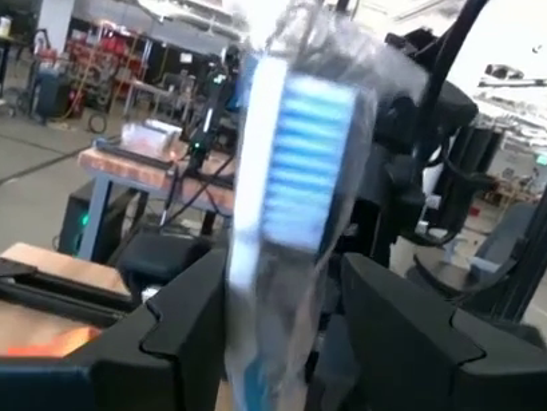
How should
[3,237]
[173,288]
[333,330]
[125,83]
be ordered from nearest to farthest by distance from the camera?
[173,288] < [333,330] < [3,237] < [125,83]

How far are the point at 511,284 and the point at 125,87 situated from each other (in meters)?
5.214

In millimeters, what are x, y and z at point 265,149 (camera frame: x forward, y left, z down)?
(85, 2, -11)

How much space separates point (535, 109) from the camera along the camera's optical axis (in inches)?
177.57

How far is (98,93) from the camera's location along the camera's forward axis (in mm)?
5109

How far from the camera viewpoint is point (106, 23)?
494.1 cm

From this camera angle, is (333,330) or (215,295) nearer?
(215,295)

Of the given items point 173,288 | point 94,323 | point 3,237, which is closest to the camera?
point 173,288

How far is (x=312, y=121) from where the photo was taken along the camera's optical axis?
8.6 centimetres

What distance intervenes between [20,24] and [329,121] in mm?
5879

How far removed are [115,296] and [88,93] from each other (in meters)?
5.098

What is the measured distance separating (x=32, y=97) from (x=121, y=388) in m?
5.934

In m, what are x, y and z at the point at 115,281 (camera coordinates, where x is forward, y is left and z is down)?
(0.713, 0.266, 0.128)

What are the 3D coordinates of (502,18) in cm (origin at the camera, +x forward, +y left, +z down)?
(437.1, -225.0, -185.0)

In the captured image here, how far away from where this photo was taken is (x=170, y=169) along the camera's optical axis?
168.8 cm

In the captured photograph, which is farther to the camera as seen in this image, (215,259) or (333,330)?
(333,330)

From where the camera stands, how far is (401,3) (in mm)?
4870

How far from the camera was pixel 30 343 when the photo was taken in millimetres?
520

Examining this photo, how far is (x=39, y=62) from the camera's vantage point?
4941mm

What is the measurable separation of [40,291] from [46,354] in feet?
0.651

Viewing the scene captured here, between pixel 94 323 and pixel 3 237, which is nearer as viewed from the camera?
pixel 94 323

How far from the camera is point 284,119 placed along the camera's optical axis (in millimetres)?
84

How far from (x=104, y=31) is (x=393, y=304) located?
567.4cm
